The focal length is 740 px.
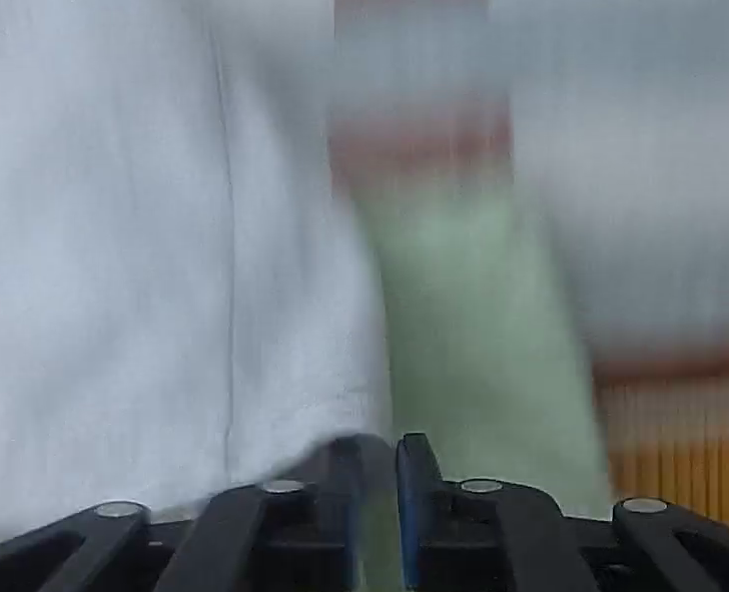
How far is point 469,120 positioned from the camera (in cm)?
31.2

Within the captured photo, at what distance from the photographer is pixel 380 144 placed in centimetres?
31.6

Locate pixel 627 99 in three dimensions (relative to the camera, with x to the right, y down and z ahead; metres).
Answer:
(0.111, -0.083, 0.300)

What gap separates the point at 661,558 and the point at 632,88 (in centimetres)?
26.7

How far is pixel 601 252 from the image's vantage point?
28.4 centimetres

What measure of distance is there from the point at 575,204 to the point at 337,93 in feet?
0.38

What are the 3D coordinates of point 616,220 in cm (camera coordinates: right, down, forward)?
(9.9, -3.0, 28.6)

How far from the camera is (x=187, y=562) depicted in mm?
77

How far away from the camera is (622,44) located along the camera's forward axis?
30.8 cm

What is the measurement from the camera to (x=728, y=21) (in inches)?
11.80

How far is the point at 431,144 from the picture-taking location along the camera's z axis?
312 millimetres

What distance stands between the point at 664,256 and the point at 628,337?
0.117 feet

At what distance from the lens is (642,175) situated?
289 millimetres

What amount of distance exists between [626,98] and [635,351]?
10.9cm

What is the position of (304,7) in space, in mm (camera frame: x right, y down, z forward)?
(-29, -140, 350)

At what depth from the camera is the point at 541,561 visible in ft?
0.25
